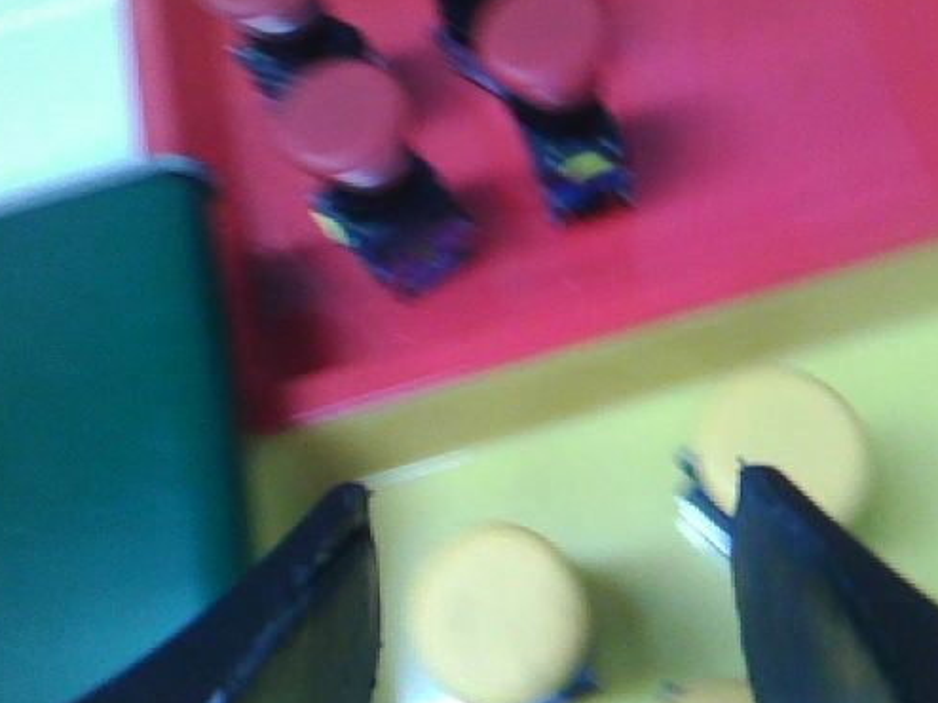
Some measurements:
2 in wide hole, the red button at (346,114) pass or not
Yes.
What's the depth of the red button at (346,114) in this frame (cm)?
About 25.9 cm.
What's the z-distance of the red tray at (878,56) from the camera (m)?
0.338 m.
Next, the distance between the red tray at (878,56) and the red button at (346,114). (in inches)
Around 7.7 in, point to point.
